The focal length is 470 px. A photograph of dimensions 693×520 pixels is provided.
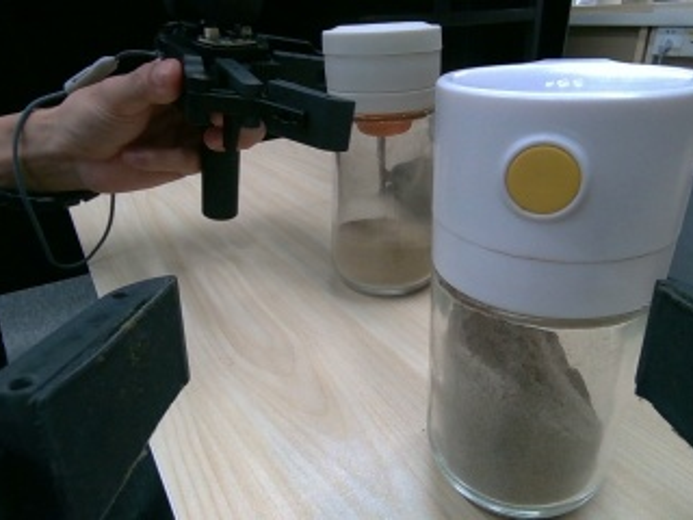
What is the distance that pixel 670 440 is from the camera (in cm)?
17.5

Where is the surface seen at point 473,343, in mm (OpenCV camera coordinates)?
(35, 23, 130)

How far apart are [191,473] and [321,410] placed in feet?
0.183

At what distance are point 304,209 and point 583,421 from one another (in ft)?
0.996

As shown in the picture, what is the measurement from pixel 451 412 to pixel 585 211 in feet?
0.263

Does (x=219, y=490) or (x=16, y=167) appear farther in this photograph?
(x=16, y=167)

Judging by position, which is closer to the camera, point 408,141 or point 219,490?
point 219,490

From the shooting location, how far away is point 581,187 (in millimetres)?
97

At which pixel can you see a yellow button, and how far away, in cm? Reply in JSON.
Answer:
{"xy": [544, 180], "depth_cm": 9.9}

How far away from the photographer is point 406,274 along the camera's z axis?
27.2 cm

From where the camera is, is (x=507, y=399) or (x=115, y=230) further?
(x=115, y=230)

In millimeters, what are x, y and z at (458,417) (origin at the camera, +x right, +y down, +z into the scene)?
(35, 50, 148)

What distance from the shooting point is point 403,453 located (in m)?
0.182

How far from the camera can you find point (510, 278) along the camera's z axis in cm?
11.3

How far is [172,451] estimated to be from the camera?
0.623ft

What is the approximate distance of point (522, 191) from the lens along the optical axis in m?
0.102

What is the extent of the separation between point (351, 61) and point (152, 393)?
189mm

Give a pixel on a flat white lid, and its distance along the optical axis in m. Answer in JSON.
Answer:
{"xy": [382, 63], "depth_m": 0.222}

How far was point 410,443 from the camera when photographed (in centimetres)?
18.6
